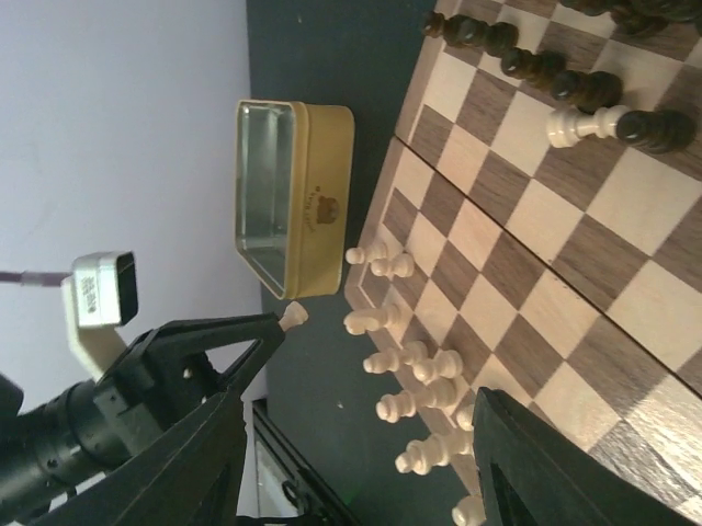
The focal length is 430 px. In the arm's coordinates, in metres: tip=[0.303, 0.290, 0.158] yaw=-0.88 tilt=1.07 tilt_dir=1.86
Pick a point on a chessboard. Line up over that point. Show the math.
Chessboard: at (556, 274)
Where the gripper would land: (650, 333)
Gap right in the picture ≈ -0.039 m
Gap up in the picture ≈ 0.018 m
Picture right, in the arm's axes = (cos(yaw), sin(yaw)) = (cos(-0.88), sin(-0.88)) = (0.637, -0.771)
Picture up, in the arm's axes = (-sin(yaw), cos(yaw)) = (0.771, 0.637)
Move = gap right × picture right + gap up × picture up = -0.039 × (0.637, -0.771) + 0.018 × (0.771, 0.637) = (-0.011, 0.042) m
Goal = tip + move = (0.303, 0.290) + (-0.011, 0.042) = (0.292, 0.332) m
Length of the move = √((-0.011)² + 0.042²) = 0.043 m
Already lined up (within 0.02 m)? 0.043 ≥ 0.02, so no
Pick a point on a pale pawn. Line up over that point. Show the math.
Pale pawn: at (400, 267)
Where the gripper would land: (650, 333)
Gap right in the picture ≈ -0.143 m
Gap up in the picture ≈ 0.012 m
Picture right, in the arm's axes = (cos(yaw), sin(yaw)) = (cos(-0.88), sin(-0.88)) = (0.637, -0.771)
Picture up, in the arm's axes = (-sin(yaw), cos(yaw)) = (0.771, 0.637)
Move = gap right × picture right + gap up × picture up = -0.143 × (0.637, -0.771) + 0.012 × (0.771, 0.637) = (-0.082, 0.118) m
Goal = tip + move = (0.303, 0.290) + (-0.082, 0.118) = (0.221, 0.408) m
Length of the move = √((-0.082)² + 0.118²) = 0.144 m
Already lined up (within 0.02 m)? 0.144 ≥ 0.02, so no
